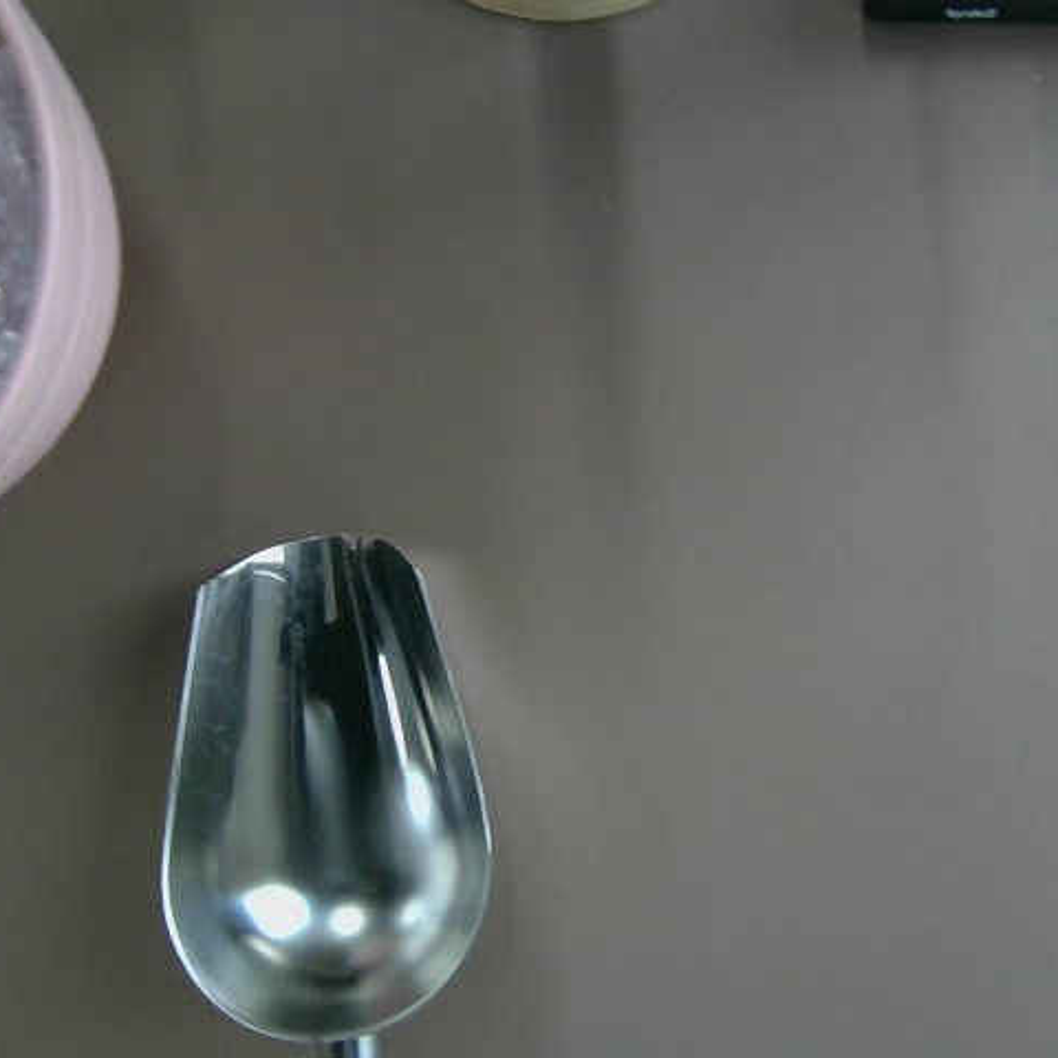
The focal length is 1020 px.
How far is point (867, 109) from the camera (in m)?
0.34
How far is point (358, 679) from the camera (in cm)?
32.3
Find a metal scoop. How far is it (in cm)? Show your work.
Location: (327, 849)
Opposite edges: (170, 780), (484, 809)
Span in pixels = sqrt((484 - 170)^2 + (809 - 780)^2) = 315 px
Physical span ≈ 9.6 cm
Distance = focal length * physical span / span in pixels = 1020 * 9.6 / 315 = 31.1 cm
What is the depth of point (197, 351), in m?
0.34
